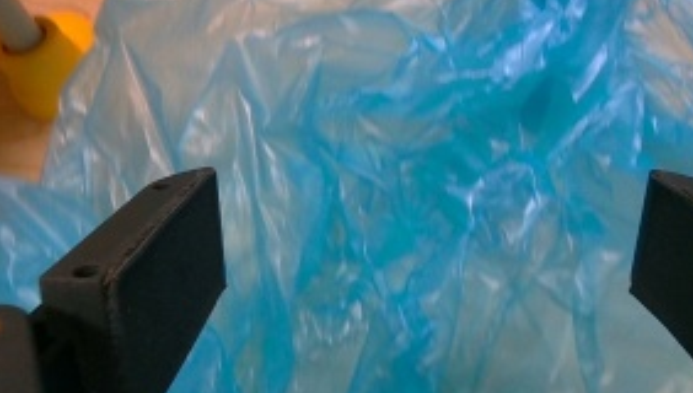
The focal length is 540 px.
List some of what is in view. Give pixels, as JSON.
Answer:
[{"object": "bag", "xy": [416, 89]}]

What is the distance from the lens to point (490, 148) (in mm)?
170

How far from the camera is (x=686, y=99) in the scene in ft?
0.587

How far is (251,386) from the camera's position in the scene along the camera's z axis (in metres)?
0.152

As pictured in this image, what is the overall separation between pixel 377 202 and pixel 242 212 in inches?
1.66

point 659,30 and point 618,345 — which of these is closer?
point 618,345

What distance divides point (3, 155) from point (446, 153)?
0.160 m

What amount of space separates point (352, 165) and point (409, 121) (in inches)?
0.93

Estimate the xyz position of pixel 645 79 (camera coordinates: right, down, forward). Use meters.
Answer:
(0.107, -0.042, 0.182)

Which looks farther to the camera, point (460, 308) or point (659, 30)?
point (659, 30)

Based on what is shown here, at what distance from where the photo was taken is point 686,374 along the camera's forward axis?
0.140m

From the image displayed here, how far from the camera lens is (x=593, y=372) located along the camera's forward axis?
0.469ft

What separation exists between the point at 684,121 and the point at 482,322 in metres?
0.102

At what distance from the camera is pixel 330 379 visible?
0.150 metres

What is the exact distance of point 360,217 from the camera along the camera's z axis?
6.51 inches

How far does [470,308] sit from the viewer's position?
15.5 centimetres

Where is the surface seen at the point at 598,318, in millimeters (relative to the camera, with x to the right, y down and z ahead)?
(72, 35, 150)
